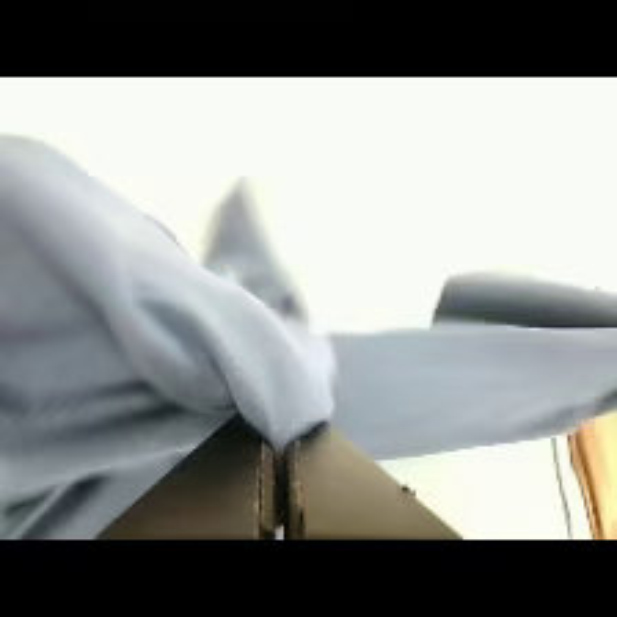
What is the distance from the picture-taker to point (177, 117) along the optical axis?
450 mm

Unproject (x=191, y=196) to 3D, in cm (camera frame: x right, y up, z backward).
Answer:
(-6.7, 8.5, -46.0)

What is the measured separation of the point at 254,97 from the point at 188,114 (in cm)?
6.8

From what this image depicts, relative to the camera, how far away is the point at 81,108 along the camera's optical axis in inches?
15.65

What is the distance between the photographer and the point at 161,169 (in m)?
0.443

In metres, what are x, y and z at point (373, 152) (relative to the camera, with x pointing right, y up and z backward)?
(0.078, 0.152, -0.602)

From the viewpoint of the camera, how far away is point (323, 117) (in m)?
0.561

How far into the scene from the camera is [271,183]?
1.697ft

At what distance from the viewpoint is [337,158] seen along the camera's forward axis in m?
0.570

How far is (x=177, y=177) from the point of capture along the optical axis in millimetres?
453

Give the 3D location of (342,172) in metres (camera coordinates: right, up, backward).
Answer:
(0.048, 0.128, -0.574)

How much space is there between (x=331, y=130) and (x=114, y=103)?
0.214m

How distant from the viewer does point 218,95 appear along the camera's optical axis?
475mm

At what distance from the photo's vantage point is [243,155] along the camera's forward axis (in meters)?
0.498

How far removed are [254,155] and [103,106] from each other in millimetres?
132
